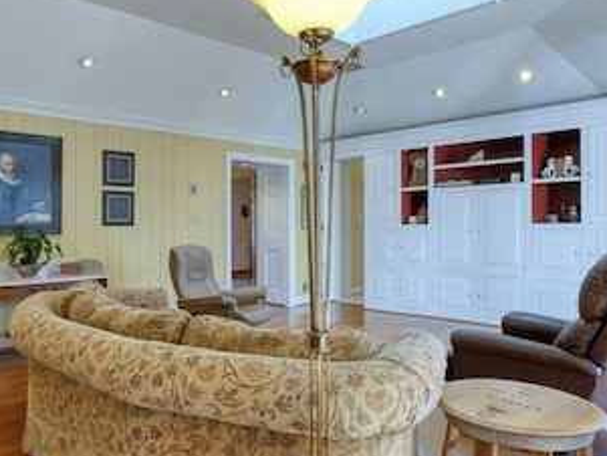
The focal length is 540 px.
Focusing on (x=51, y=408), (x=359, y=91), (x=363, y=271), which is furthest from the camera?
(x=363, y=271)

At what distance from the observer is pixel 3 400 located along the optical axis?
358 centimetres

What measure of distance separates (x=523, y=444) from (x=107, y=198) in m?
4.95

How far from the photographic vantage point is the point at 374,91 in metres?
6.71

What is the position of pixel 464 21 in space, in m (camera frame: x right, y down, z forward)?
(1.39, -1.83, 4.87)

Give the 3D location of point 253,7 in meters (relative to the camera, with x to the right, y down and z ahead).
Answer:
(-0.44, -1.82, 4.37)

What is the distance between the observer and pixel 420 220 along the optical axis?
7.31 metres

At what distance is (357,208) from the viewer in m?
8.98

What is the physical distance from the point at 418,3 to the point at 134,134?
10.9ft

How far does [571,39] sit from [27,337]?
16.6ft

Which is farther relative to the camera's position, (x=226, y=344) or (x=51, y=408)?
(x=51, y=408)

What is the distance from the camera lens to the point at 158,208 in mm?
6284

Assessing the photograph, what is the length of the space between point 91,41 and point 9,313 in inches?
106

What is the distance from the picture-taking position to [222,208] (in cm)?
698

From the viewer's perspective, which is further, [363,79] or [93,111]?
[363,79]

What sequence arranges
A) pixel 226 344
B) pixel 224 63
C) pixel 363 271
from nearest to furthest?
pixel 226 344 < pixel 224 63 < pixel 363 271

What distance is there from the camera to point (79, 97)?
526 cm

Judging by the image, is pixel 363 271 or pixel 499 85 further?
pixel 363 271

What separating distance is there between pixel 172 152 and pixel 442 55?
10.6ft

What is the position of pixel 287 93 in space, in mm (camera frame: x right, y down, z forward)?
(-245, -1705, 6792)

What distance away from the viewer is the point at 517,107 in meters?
6.44

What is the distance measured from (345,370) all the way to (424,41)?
448cm

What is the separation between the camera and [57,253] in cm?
532
